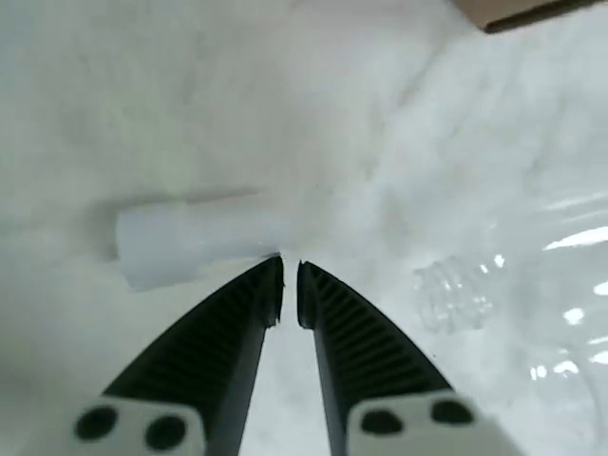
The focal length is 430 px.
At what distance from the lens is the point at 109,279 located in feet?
0.46

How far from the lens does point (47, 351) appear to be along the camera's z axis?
142 millimetres

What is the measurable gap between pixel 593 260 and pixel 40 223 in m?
0.18

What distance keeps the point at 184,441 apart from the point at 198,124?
0.298 feet

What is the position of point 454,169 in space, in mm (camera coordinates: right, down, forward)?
(46, -19, 138)

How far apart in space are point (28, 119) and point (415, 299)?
0.13 metres

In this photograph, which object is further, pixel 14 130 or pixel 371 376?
pixel 14 130

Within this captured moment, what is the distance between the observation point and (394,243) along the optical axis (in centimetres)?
14.2

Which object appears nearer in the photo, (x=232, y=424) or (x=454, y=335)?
(x=232, y=424)

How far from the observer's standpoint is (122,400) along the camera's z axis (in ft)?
0.26

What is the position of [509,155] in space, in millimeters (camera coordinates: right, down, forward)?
(64, -24, 139)

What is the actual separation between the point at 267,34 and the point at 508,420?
159mm

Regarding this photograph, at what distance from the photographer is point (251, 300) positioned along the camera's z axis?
0.12 m

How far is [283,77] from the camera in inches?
5.13

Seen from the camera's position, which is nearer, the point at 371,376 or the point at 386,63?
the point at 371,376

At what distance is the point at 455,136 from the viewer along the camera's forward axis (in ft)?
0.45

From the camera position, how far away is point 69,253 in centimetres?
13.6

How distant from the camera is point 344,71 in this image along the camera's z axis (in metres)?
0.13

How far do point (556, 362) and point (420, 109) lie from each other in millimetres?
105

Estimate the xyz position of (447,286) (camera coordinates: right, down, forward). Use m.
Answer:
(0.046, 0.020, 0.147)

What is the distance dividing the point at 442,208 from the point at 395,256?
0.072 feet
